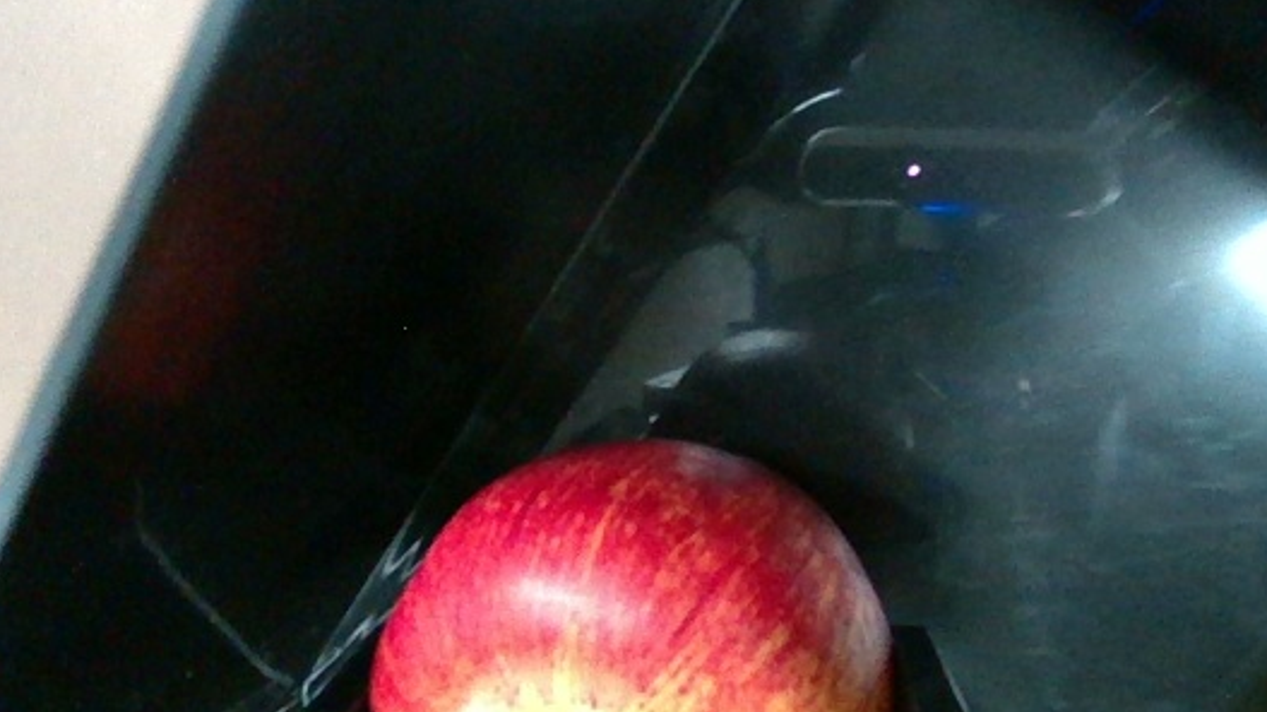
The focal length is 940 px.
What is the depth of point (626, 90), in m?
0.148
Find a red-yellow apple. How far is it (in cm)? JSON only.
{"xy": [631, 679], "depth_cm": 11.4}
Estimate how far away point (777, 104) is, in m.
0.163
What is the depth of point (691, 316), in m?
0.175
